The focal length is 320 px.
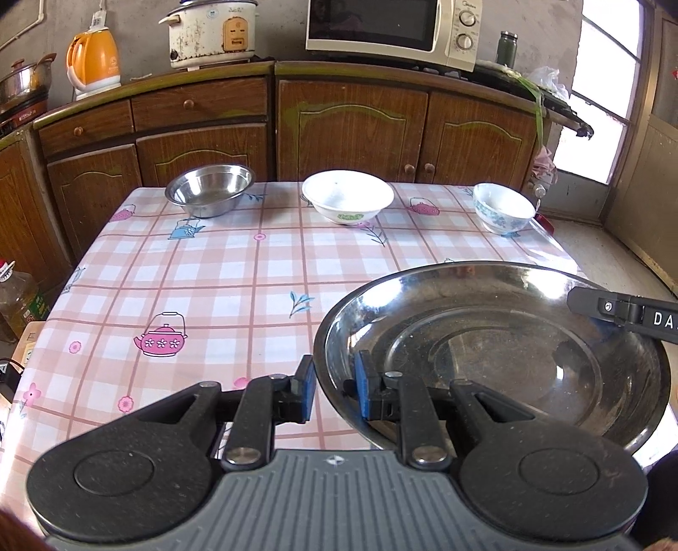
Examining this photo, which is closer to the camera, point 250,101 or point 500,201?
point 500,201

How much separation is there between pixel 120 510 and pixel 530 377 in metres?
0.211

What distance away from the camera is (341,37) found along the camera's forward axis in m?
0.617

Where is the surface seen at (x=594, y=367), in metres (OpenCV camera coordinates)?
(0.168, 0.051, 0.151)

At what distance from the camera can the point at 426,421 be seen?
0.242 feet

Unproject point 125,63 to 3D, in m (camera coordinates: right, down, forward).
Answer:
(-0.864, -0.919, 0.815)

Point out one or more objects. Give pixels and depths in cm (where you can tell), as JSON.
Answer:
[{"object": "checked table", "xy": [220, 271], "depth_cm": 42.2}, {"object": "microwave", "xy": [392, 30], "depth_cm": 60.7}, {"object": "pot", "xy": [23, 78]}, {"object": "orange kettle", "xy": [93, 59]}, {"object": "oil bottle", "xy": [17, 296]}, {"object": "blue-patterned bowl", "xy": [504, 207]}]

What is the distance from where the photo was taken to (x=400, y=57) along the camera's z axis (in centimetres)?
66.4

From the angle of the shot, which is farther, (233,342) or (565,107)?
(565,107)

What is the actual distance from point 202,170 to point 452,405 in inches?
24.83

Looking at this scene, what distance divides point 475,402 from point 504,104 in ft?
2.963

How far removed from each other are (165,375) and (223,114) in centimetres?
65.4

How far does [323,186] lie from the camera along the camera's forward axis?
55.5cm

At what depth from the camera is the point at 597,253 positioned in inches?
57.29

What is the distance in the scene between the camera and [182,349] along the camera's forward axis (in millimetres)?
324

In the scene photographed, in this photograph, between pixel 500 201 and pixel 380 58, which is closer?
pixel 500 201

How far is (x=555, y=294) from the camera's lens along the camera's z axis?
193 mm

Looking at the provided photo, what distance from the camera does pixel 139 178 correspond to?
0.726m
